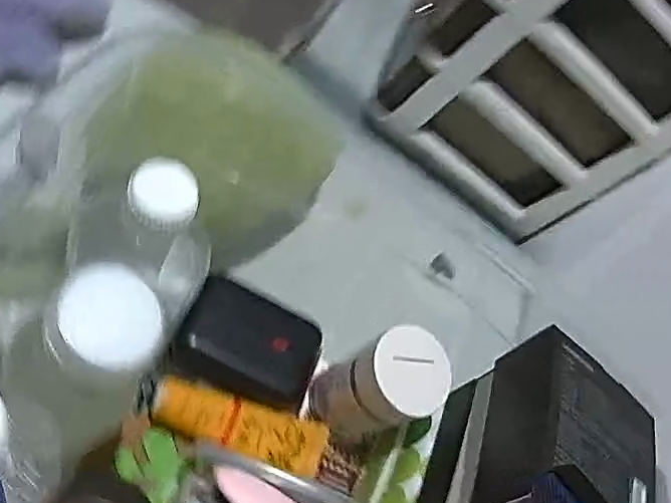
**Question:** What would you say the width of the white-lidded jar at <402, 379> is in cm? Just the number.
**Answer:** 4.4

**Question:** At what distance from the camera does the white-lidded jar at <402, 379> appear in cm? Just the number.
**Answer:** 31.4

